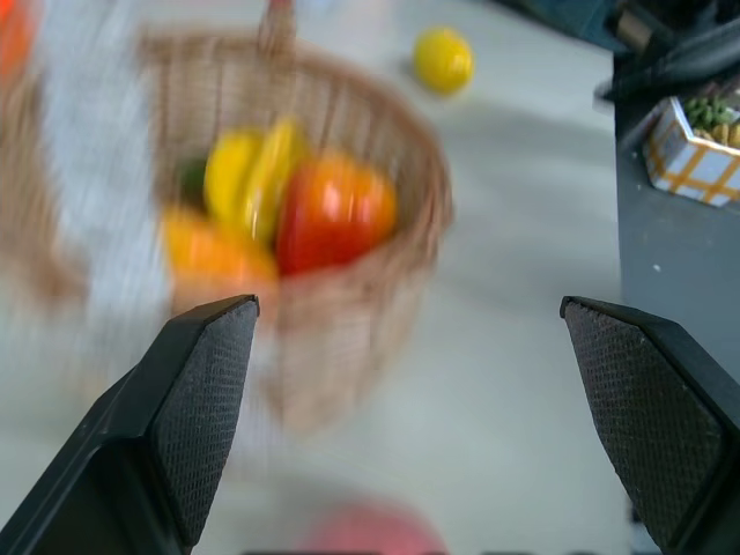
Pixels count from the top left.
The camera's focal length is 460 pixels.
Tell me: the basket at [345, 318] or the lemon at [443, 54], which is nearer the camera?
basket
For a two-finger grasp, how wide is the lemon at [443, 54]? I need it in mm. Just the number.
58
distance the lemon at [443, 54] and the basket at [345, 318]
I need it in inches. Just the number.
14.8
